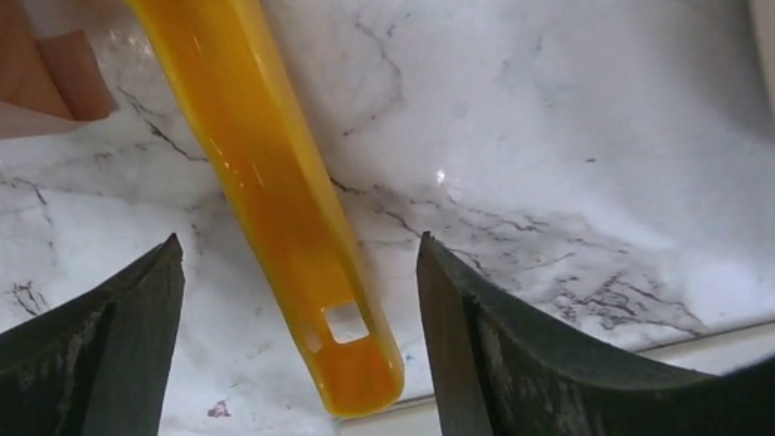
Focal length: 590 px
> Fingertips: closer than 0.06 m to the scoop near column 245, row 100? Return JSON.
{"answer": true}
